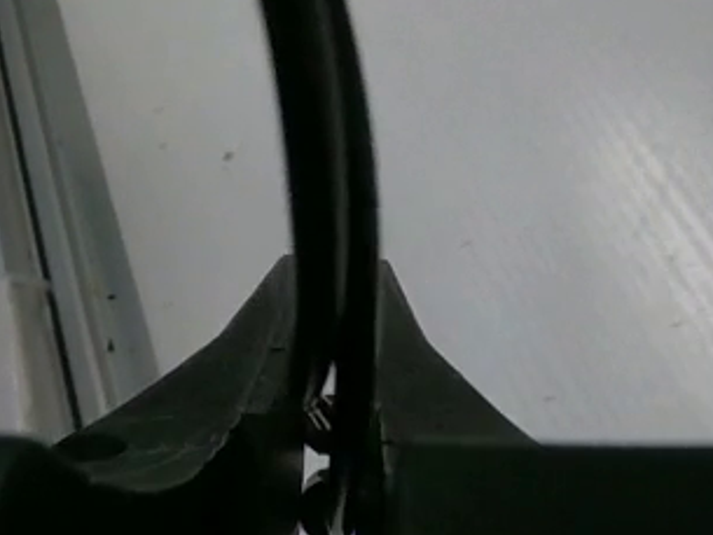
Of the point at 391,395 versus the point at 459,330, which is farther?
the point at 459,330

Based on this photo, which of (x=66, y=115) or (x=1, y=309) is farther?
(x=66, y=115)

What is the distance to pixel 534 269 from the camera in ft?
0.771

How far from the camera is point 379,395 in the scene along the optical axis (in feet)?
0.297

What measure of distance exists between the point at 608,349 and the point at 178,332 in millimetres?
129

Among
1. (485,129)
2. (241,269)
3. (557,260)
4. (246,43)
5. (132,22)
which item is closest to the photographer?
(557,260)

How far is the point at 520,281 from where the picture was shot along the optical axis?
23.6 cm

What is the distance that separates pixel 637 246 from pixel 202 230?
135mm

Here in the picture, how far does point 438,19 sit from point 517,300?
9.4 cm

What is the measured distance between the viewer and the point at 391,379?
0.311ft

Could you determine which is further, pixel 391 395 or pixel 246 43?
pixel 246 43

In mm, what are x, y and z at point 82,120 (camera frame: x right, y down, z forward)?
(-104, -56, 346)

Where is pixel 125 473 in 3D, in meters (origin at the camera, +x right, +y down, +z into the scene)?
(-0.016, 0.015, 0.068)

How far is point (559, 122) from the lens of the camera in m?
0.245

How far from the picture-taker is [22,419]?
0.291m

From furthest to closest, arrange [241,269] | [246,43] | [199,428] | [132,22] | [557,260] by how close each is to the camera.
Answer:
[132,22], [246,43], [241,269], [557,260], [199,428]

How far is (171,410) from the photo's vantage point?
0.087 m

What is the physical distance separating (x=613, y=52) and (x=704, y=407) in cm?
9.7

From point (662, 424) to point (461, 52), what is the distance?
4.75 inches

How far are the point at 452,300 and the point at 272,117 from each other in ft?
0.302

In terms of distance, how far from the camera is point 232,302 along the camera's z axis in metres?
0.276

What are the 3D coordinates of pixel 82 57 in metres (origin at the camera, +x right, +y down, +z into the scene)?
(-0.105, -0.081, 0.348)

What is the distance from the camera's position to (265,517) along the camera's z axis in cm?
7.1
